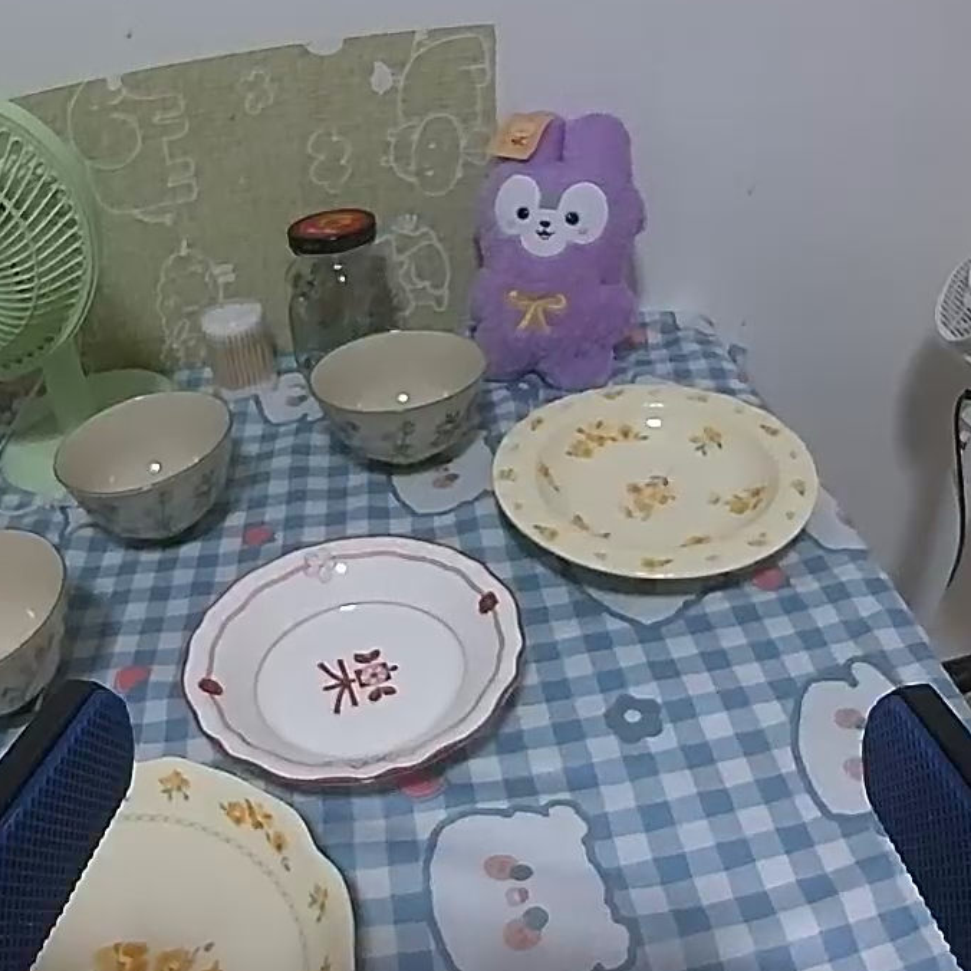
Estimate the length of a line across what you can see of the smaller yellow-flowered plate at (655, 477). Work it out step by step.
Actual size ≈ 20.2 cm
Opposite edges: (497, 457), (815, 510)
Size in pixels = sqrt((815 - 497)^2 + (510 - 457)^2) = 322 px
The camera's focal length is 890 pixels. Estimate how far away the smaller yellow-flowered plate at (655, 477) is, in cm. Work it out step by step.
Distance from the camera = focal length * actual size / size in pixels = 890 * 20.2 / 322 = 55.8 cm
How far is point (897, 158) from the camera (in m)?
0.77
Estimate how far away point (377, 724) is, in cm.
42.5
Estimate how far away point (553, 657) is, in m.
0.46
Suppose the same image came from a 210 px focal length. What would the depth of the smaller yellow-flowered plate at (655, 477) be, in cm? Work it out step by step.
Distance from the camera = focal length * actual size / size in pixels = 210 * 20.2 / 322 = 13.2 cm
